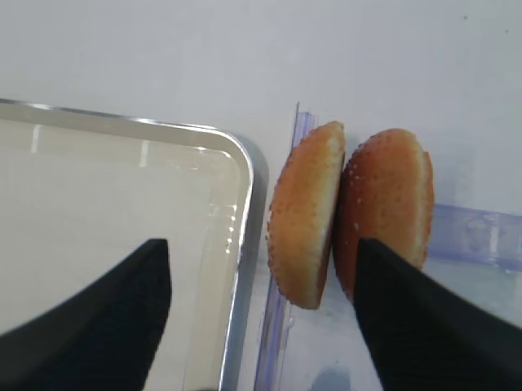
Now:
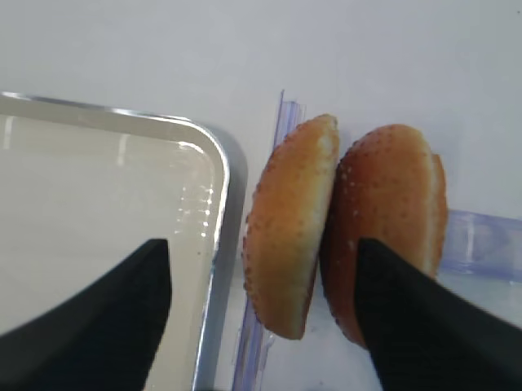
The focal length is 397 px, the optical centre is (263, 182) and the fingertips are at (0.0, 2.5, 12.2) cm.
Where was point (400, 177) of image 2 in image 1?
[395, 170]
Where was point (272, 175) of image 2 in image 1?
[289, 169]
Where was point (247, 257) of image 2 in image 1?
[271, 237]
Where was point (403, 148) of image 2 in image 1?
[398, 147]
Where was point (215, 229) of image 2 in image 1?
[241, 223]
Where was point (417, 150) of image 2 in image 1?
[409, 148]
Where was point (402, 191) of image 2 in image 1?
[397, 180]
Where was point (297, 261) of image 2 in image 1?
[311, 236]
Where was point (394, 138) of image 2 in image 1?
[391, 139]
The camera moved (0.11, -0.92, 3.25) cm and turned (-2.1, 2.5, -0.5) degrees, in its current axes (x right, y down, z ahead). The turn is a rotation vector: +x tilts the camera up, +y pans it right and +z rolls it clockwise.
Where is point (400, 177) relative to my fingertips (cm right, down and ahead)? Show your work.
Same point in image 1: (395, 170)
Lens distortion: small
Corrected for the turn = (395, 170) rotated by (2.1, -2.5, 0.5) degrees = (376, 157)
Disparity in x = 376 - 400 = -24 px
Pixels from centre = 376 - 263 = 113 px
Depth = (focal length * move right - pixels from centre * move ahead) / disparity = (397 * 0.11 - 113 * 3.25) / (-24) = (43.67 - 367.25) / (-24) = -323.58 / (-24) = 13.5 cm
Right of the camera = (x - centre x) * depth / focal length = (400 - 263) * 13.5 / 397 = 4.7 cm
Down from the camera = (y - centre y) * depth / focal length = (177 - 182) * 13.5 / 397 = -0.2 cm
Offset = (right, down, depth) - fingertips = (4.7, -0.2, 13.5) - (0.0, 2.5, 12.2) = (4.7, -2.7, 1.3) cm
Would the fingertips close on that exact spot? no
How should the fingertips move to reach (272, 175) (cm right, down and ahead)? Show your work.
Same point in image 1: (289, 169)
Lens distortion: small
Corrected for the turn = (289, 169) rotated by (2.1, -2.5, 0.5) degrees = (272, 155)
Disparity in y = 155 - 175 = -20 px
Pixels from centre = 155 - 182 = -27 px
Depth = (focal length * move down - pixels from centre * move ahead) / disparity = (397 * (-0.92) - (-27) * 3.25) / (-20) = (-365.24 - (-87.75)) / (-20) = -277.49 / (-20) = 13.9 cm
Right of the camera = (x - centre x) * depth / focal length = (272 - 263) * 13.9 / 397 = 0.3 cm
Down from the camera = (y - centre y) * depth / focal length = (175 - 182) * 13.9 / 397 = -0.2 cm
Offset = (right, down, depth) - fingertips = (0.3, -0.2, 13.9) - (0.0, 2.5, 12.2) = (0.3, -2.7, 1.7) cm
Would the fingertips close on that exact spot? no
